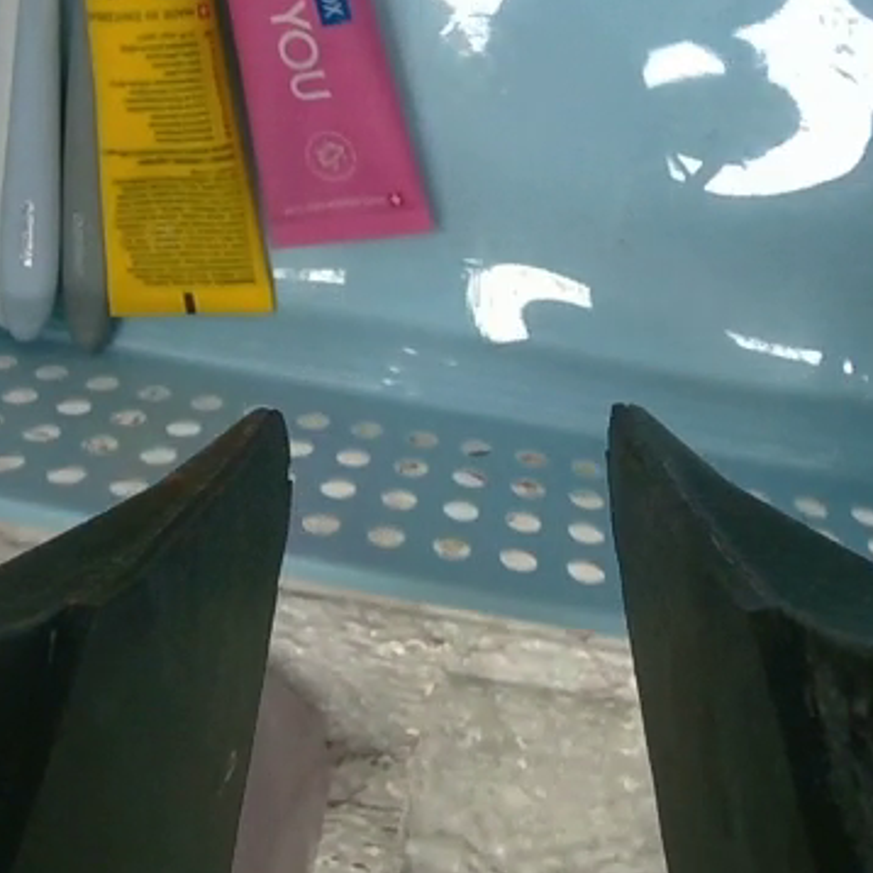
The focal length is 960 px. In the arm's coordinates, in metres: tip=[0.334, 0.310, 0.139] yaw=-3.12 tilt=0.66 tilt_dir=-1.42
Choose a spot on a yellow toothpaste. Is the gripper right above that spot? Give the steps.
Yellow toothpaste: pixel (181, 230)
Going straight down, the gripper lands at: (511, 283)
Error right in the image ≈ -0.088 m
Error up in the image ≈ 0.018 m
Image right, in the arm's axes = (cos(yaw), sin(yaw)) = (cos(-3.12), sin(-3.12)) = (-1.000, -0.022)
Image up, in the arm's axes = (-sin(yaw), cos(yaw)) = (0.022, -1.000)
Move = error right · image right + error up · image up = -0.088 · (-1.000, -0.022) + 0.018 · (0.022, -1.000) = (0.088, -0.016) m
Target = tip + move = (0.334, 0.310) + (0.088, -0.016) = (0.422, 0.294) m
Distance to move = √(0.088² + (-0.016)²) = 0.089 m
Lined up (within 0.02 m)? 0.089 ≥ 0.02, so no
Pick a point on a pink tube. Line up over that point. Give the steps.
Pink tube: pixel (327, 128)
Going straight down, the gripper lands at: (511, 283)
Error right in the image ≈ -0.045 m
Error up in the image ≈ 0.044 m
Image right, in the arm's axes = (cos(yaw), sin(yaw)) = (cos(-3.12), sin(-3.12)) = (-1.000, -0.022)
Image up, in the arm's axes = (-sin(yaw), cos(yaw)) = (0.022, -1.000)
Move = error right · image right + error up · image up = -0.045 · (-1.000, -0.022) + 0.044 · (0.022, -1.000) = (0.046, -0.043) m
Target = tip + move = (0.334, 0.310) + (0.046, -0.043) = (0.380, 0.267) m
Distance to move = √(0.046² + (-0.043)²) = 0.063 m
Lined up before the move (within 0.02 m)? 0.063 ≥ 0.02, so no
